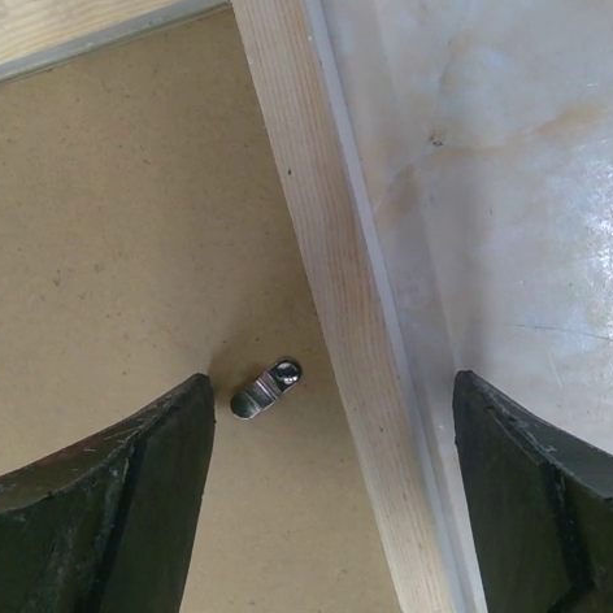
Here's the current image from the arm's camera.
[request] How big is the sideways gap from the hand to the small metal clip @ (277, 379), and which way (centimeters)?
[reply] Left: 1.5 centimeters
